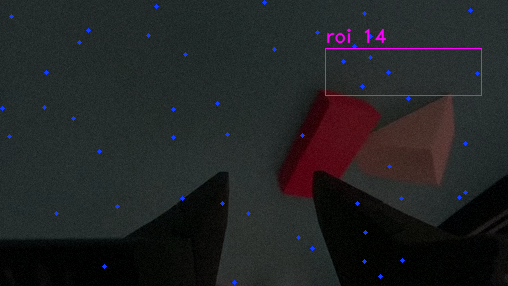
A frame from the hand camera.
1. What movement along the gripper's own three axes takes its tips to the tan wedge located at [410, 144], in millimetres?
right by 80 millimetres, then up by 3 millimetres, then forward by 40 millimetres
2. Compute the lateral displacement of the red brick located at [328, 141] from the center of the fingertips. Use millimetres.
right by 29 millimetres
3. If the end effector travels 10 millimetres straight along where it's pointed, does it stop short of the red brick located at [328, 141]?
yes
